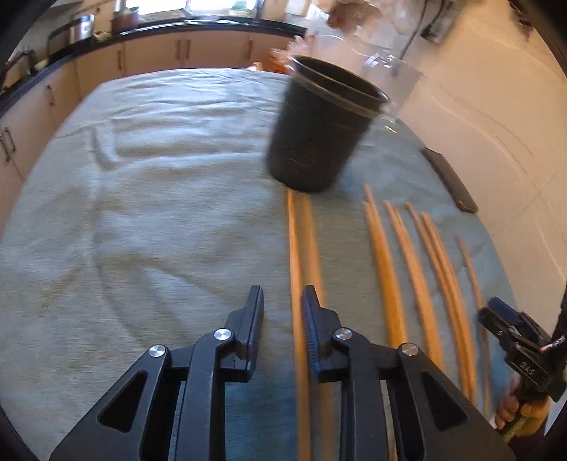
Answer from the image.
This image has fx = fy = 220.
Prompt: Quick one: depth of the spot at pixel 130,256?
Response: ~11.8 cm

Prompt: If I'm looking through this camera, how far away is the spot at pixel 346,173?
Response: ~22.5 cm

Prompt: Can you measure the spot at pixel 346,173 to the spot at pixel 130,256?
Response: ~21.7 cm

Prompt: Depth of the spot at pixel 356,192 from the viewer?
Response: ~21.1 cm

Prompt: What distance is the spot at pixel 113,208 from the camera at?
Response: ~13.1 cm

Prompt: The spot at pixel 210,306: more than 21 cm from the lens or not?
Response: no

